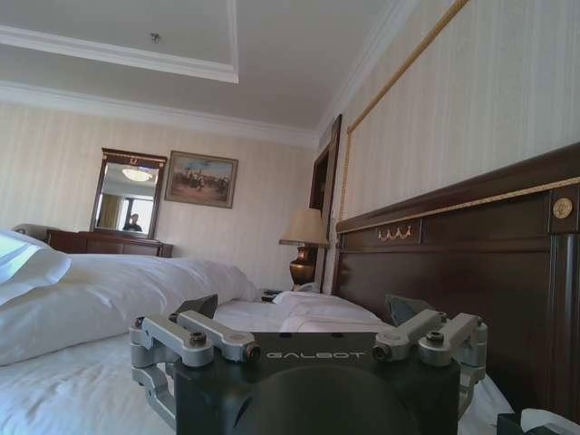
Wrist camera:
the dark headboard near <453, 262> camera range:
1.12 meters
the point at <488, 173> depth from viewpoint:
0.98 meters
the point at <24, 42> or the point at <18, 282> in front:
the point at <18, 282>
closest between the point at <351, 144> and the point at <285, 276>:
the point at <351, 144>
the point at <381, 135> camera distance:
2.07 meters
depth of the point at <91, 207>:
3.94 meters
